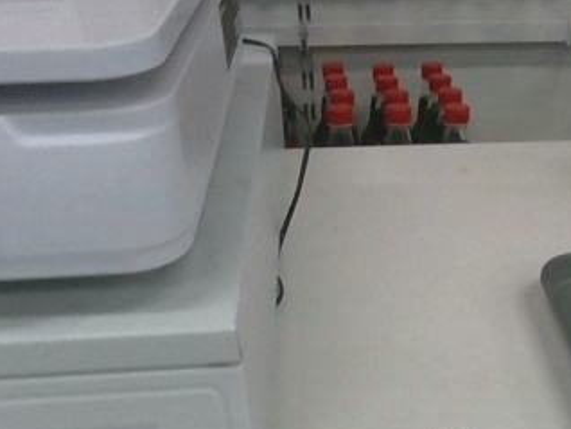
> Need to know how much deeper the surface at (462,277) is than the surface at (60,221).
The surface at (462,277) is farther by 9.4 inches.
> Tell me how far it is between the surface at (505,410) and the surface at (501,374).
That's roughly 1.2 inches.
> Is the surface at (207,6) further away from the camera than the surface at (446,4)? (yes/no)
No
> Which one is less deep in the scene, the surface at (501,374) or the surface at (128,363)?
That's the surface at (128,363).
